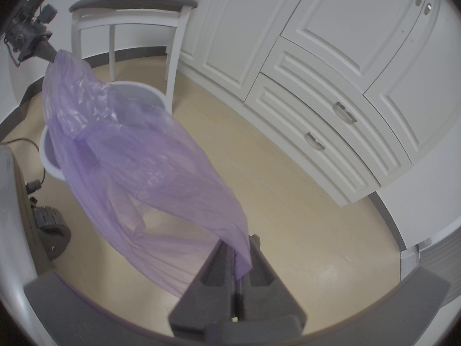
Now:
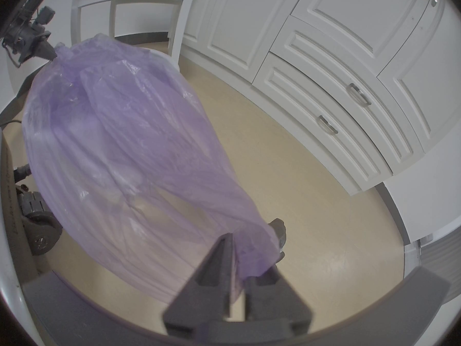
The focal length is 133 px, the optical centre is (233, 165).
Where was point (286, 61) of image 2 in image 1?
[275, 81]
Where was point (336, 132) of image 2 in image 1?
[323, 148]
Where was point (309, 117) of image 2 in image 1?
[298, 134]
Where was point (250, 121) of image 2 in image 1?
[242, 138]
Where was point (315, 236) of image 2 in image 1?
[301, 247]
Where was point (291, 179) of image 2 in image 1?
[279, 194]
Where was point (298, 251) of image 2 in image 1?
[283, 261]
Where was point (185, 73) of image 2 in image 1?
[181, 90]
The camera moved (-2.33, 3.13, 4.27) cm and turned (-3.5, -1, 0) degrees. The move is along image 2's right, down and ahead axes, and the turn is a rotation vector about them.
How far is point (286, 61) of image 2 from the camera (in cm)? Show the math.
Match in image 1: (275, 81)
Lens distortion: too large to triangulate
Depth: about 44.8 cm
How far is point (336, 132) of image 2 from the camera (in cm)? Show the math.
Match in image 1: (323, 148)
Lens distortion: too large to triangulate
Depth: about 47.9 cm
